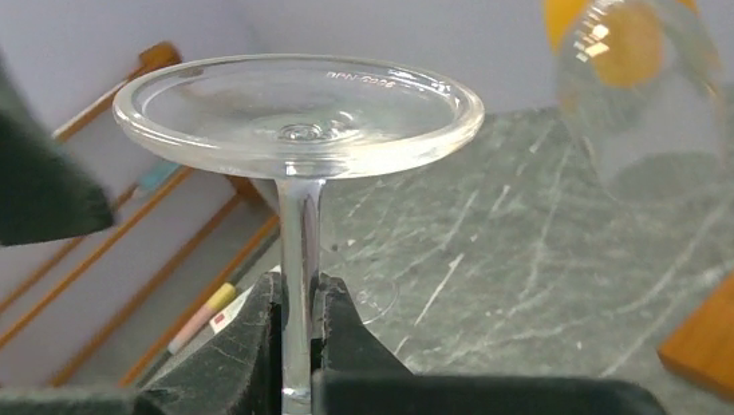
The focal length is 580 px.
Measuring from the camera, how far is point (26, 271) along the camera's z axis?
79.3 centimetres

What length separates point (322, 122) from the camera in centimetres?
11.1

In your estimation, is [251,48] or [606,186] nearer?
[606,186]

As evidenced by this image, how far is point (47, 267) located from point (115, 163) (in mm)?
180

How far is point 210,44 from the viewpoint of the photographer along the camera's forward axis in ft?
3.277

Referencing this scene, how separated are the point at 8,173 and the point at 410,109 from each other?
137 millimetres

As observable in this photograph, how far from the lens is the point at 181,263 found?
947mm

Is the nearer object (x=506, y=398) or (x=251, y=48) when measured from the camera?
(x=506, y=398)

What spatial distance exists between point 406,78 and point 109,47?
2.897 ft

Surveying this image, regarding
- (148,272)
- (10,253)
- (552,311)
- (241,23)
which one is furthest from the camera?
(241,23)

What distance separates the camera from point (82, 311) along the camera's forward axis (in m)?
0.855

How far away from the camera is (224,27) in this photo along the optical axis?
101.8cm

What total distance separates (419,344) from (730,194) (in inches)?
11.65

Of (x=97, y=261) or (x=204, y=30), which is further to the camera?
(x=204, y=30)

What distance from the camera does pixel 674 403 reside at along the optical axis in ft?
1.280

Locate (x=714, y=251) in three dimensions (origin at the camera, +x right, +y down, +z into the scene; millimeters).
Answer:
(272, 34, 470)

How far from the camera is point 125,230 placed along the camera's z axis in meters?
0.874

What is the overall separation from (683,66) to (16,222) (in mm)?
271

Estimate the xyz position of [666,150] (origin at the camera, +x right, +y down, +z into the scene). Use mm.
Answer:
(138, -26, 277)

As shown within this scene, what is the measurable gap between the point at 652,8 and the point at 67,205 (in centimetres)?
24.5

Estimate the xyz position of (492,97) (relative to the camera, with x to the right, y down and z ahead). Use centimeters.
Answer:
(17.4, -15.5, 82.9)

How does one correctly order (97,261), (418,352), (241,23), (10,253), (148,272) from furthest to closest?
1. (241,23)
2. (148,272)
3. (97,261)
4. (10,253)
5. (418,352)

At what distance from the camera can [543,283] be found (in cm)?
53.2
